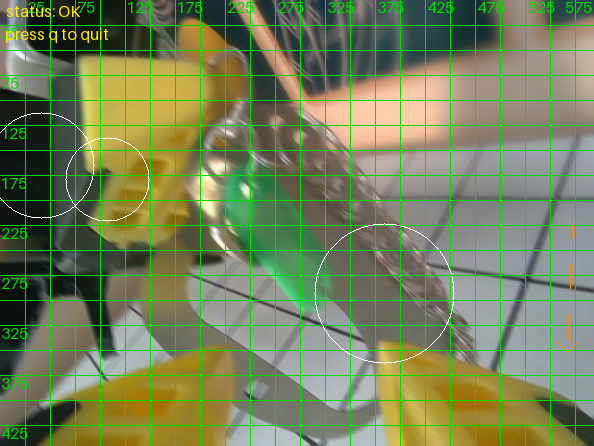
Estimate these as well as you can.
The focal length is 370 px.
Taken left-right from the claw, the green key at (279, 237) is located 7 mm left.
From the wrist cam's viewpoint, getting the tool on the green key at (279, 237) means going up.
